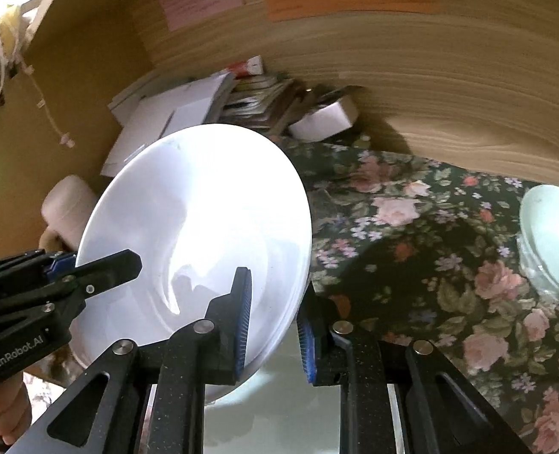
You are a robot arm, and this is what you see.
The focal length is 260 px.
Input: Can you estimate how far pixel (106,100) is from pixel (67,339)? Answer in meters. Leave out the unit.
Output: 0.397
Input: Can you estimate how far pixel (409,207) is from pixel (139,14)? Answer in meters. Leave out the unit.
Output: 0.516
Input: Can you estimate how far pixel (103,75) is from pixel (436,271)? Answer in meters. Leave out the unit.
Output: 0.528
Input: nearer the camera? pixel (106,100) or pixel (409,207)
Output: pixel (409,207)
